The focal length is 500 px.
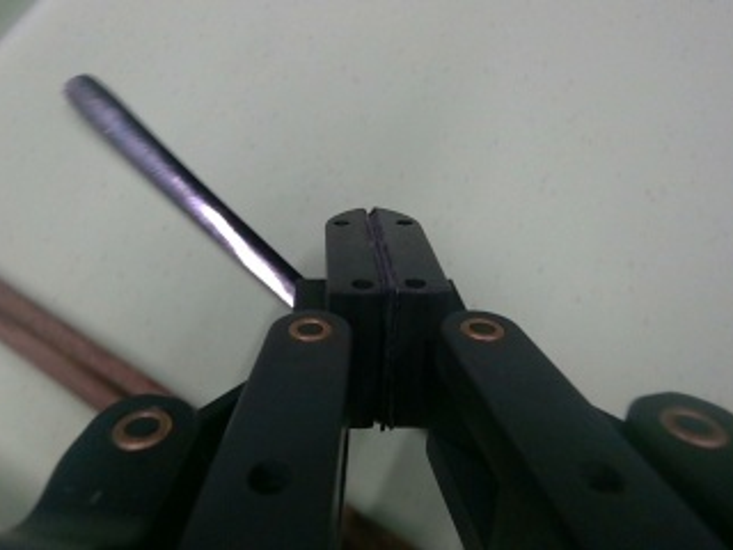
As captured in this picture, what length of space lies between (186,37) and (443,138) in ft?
0.259

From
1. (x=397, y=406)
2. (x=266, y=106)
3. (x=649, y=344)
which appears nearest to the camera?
(x=397, y=406)

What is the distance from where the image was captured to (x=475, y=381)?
67mm

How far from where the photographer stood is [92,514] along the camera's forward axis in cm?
4.8

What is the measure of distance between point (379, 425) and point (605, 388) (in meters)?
0.050

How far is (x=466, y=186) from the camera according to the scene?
0.399ft

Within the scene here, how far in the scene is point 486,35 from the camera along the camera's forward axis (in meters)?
0.137

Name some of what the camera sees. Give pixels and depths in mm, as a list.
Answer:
- handle [172, 175]: 123 mm

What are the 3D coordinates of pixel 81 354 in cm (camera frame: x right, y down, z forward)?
(-6.3, 1.7, 10.5)

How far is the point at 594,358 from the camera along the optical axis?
0.355 feet

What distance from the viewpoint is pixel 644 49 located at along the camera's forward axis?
0.442ft

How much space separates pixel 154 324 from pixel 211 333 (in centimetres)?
1.4

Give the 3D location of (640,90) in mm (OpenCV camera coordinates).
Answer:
(70, -47, 131)

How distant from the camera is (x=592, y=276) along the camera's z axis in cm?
11.4

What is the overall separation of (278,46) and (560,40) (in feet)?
0.251

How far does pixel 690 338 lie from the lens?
10.9cm

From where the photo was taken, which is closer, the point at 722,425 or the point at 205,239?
the point at 722,425

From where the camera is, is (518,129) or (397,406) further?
(518,129)
